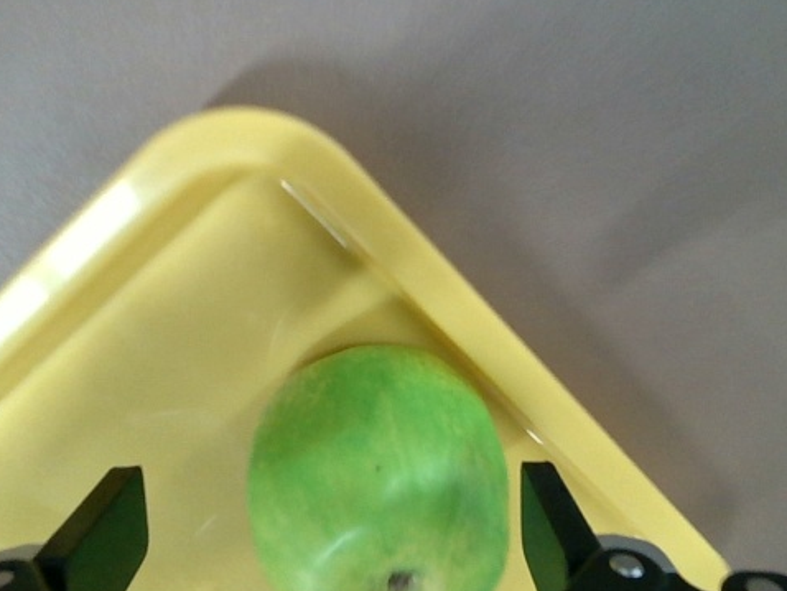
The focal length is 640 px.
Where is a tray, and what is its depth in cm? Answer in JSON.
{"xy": [242, 254], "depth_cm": 19.9}
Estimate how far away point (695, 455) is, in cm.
24.0
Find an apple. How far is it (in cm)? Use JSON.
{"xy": [377, 471], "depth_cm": 15.9}
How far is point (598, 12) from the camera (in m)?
0.180
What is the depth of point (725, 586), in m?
0.101
